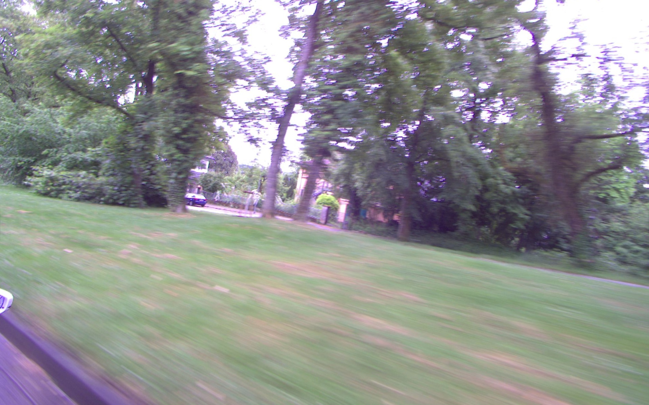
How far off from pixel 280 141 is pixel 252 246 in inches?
238

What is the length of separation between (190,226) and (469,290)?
7703 mm

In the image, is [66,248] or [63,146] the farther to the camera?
[63,146]

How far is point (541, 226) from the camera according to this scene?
2326cm

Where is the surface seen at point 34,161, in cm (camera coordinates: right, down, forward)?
(-1602, -265, 1833)

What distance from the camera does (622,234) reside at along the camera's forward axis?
26.4 m

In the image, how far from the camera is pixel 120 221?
382 inches

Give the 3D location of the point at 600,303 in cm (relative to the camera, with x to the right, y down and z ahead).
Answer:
(417, 134, 506)

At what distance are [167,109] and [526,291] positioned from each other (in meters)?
12.6

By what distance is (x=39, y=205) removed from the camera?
1213cm

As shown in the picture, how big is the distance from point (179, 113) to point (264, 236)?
22.4ft

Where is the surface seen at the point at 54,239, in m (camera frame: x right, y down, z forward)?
(-5.40, 0.53, 6.62)

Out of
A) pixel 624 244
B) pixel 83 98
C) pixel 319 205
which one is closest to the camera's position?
pixel 83 98

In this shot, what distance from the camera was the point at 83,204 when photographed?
588 inches

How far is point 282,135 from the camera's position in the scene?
41.9 ft

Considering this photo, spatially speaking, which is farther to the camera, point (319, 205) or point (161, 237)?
point (319, 205)

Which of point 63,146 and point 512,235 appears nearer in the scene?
point 63,146

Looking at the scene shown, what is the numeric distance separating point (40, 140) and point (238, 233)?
18367 millimetres

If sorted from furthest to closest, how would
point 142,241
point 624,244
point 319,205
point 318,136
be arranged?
point 319,205
point 624,244
point 318,136
point 142,241

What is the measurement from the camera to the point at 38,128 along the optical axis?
20728 millimetres

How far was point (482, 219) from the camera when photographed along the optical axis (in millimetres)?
34618

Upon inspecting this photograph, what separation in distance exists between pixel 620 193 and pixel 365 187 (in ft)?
77.1

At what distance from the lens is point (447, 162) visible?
23924mm
